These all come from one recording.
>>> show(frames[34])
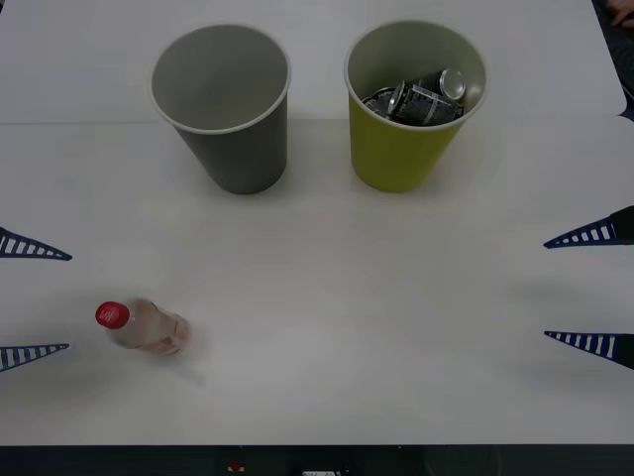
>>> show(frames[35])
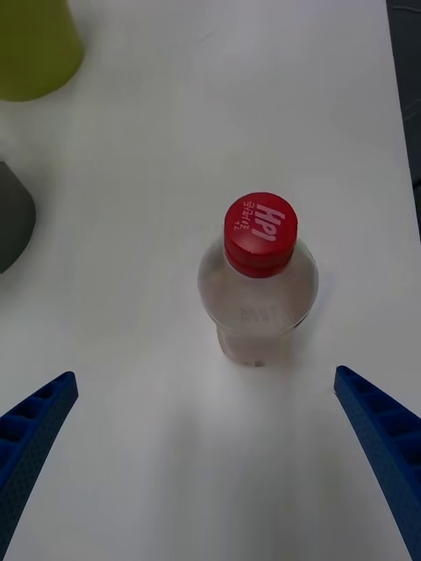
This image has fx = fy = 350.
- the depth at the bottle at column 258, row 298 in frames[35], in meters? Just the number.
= 0.167
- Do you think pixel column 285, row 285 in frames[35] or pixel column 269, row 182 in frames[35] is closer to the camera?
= pixel column 285, row 285 in frames[35]
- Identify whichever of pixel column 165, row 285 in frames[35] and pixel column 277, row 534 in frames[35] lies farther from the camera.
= pixel column 165, row 285 in frames[35]
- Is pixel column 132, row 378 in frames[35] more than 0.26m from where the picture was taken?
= yep
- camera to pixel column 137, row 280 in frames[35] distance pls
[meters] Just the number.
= 0.368
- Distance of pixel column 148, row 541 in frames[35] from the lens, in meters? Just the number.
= 0.286
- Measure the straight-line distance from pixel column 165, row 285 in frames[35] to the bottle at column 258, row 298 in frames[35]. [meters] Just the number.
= 0.208
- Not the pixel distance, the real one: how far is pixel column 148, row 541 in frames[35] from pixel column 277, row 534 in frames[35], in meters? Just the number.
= 0.108
